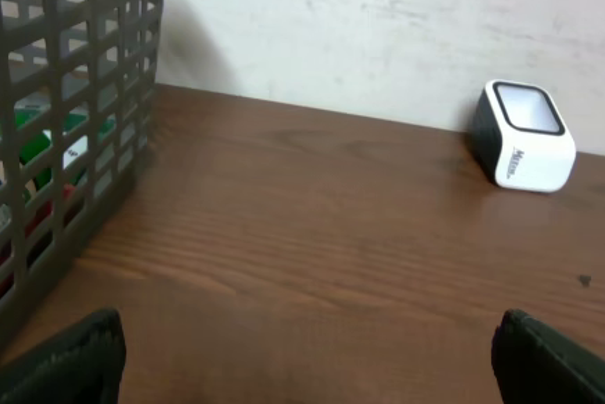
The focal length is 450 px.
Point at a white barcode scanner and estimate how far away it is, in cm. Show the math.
Location: (519, 133)
Opposite edges: (469, 129), (574, 144)
Size in pixels = sqrt((574 - 469)^2 + (144 - 129)^2) = 106 px
True size: about 12.1 cm
Depth = focal length * true size / size in pixels = 450 * 12.1 / 106 = 51.4 cm
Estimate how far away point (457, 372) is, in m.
0.288
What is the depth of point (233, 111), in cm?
56.5
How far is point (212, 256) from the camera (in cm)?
34.4
